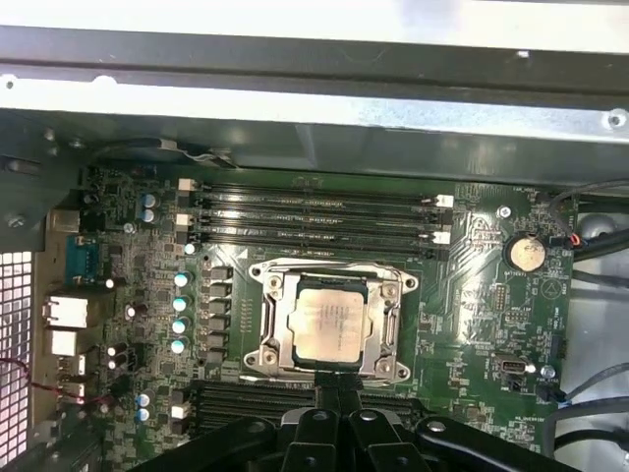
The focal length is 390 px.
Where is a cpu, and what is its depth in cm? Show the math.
Position in the image: (329, 329)
Endpoints: (287, 323), (363, 327)
Apparent span = √((363 − 287)² + (327 − 323)²) = 76 px
True span ≈ 4.6 cm
Depth = focal length × true span ÷ apparent span = 390 × 4.6 ÷ 76 = 23.6 cm
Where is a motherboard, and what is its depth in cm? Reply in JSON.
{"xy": [472, 335], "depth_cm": 23.9}
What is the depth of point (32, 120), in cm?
16.1
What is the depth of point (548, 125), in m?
0.09
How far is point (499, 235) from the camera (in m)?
0.23
